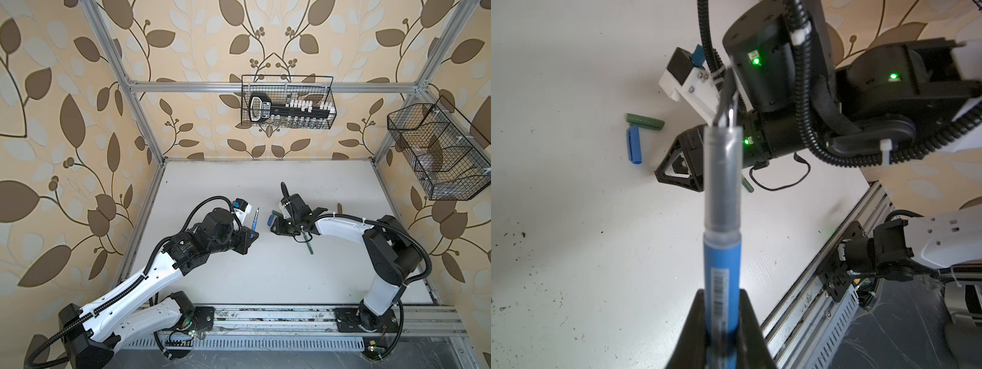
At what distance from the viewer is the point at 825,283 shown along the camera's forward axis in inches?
16.46

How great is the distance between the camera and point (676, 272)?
29.0cm

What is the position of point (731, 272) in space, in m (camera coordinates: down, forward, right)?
(0.025, 0.063, -0.002)

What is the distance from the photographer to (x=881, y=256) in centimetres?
37.8

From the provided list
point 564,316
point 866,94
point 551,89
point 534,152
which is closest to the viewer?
point 866,94

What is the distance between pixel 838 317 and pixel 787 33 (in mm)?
462

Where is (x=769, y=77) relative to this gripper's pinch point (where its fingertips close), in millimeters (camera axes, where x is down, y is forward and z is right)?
(-126, 62, 32)

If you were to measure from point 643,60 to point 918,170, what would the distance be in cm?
73.3

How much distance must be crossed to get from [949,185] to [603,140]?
0.799 meters

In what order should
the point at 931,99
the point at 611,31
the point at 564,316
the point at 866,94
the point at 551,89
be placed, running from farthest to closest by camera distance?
1. the point at 611,31
2. the point at 551,89
3. the point at 564,316
4. the point at 866,94
5. the point at 931,99

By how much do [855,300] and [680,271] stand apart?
1.268 ft

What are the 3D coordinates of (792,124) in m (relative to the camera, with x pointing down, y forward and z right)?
(-0.050, 0.191, 0.051)

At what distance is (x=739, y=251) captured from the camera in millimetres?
63

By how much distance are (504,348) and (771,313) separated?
333 mm

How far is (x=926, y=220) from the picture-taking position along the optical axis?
1.093 feet

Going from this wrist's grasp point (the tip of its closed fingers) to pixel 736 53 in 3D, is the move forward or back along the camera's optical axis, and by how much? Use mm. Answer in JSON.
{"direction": "forward", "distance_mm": 55}

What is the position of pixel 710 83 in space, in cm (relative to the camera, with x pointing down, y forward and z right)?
(-11.0, 23.7, -3.1)

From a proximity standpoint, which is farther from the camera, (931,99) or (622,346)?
(622,346)

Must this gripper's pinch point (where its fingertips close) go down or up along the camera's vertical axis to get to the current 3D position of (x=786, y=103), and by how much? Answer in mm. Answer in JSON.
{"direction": "up", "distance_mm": 112}

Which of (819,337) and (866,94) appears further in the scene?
(819,337)

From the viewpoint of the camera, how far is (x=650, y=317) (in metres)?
0.258

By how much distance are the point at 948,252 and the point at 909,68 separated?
0.907 feet

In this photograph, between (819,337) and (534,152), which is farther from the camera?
(819,337)

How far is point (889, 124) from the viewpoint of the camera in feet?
0.498

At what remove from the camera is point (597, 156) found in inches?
11.07

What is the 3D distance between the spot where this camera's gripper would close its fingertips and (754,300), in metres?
0.278

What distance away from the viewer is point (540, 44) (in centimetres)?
28.6
